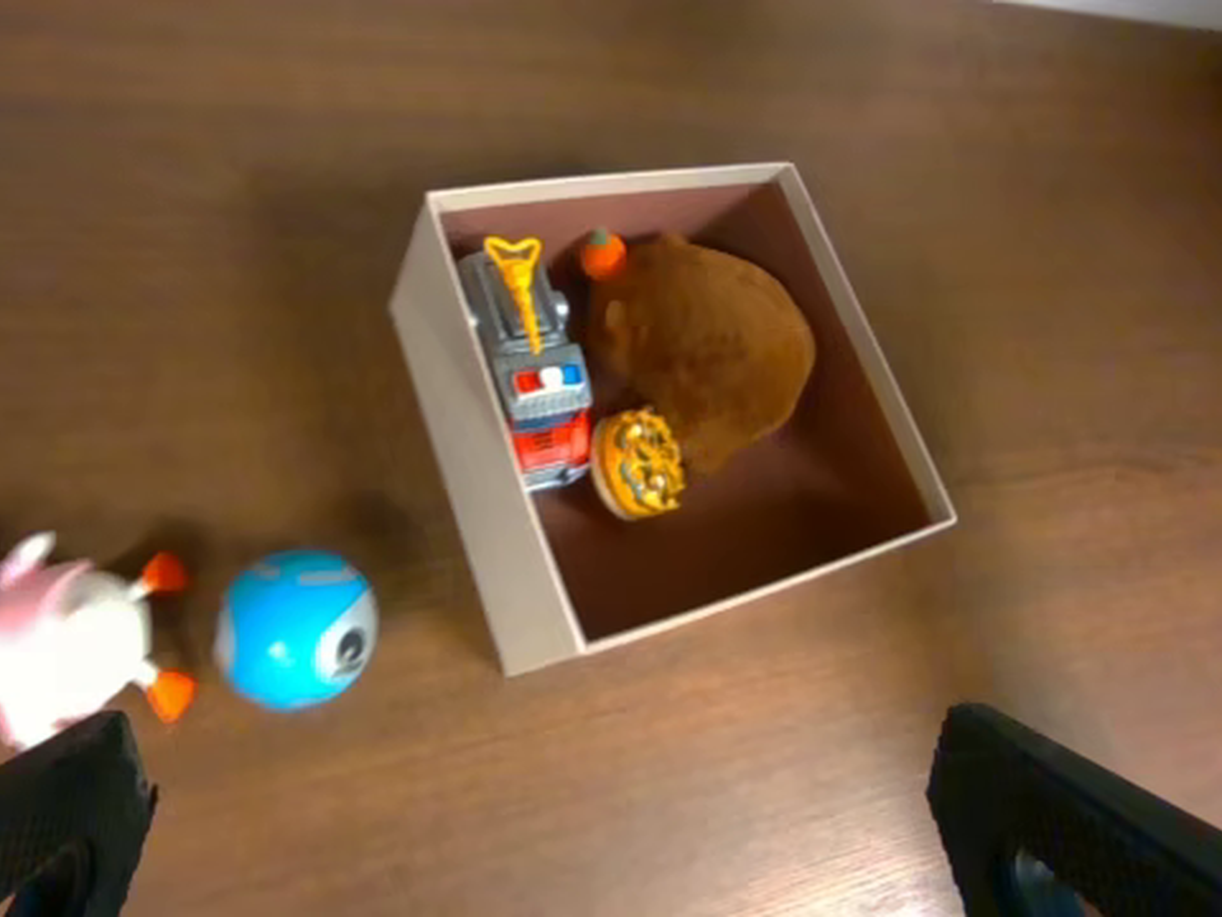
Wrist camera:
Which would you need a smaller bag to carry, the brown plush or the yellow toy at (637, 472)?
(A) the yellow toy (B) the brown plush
A
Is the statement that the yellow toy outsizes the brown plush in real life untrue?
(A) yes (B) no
A
